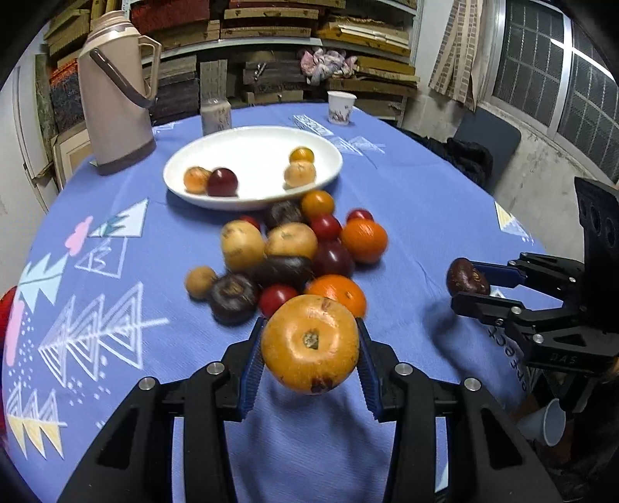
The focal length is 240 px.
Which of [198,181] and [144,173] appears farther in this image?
[144,173]

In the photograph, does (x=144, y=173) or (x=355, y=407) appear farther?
(x=144, y=173)

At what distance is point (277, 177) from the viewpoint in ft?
1.04

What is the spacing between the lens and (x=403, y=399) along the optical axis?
0.07 metres

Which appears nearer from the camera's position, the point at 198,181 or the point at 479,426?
the point at 479,426

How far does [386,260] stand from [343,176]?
0.567ft

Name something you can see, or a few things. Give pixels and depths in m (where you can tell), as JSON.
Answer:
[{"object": "beige thermos", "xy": [116, 93]}, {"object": "yellow-orange round fruit", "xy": [310, 342], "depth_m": 0.090}, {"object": "small jar", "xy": [216, 114], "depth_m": 0.375}, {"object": "white plate", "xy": [251, 195]}, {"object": "paper cup", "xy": [340, 107], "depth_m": 0.500}]

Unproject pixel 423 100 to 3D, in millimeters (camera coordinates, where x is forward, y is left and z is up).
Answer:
(1336, -847, 1229)

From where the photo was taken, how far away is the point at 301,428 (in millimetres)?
130

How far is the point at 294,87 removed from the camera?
1180mm

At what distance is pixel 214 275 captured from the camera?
7.40 inches

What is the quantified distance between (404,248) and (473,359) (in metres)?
0.14

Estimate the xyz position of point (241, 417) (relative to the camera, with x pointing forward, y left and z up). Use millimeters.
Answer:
(63, 22, -50)

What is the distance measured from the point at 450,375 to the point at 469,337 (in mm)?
46

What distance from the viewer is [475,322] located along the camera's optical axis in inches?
7.49

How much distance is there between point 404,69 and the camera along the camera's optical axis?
1.17 metres

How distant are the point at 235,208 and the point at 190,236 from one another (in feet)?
0.20

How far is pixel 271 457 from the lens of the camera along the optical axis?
11.4 cm
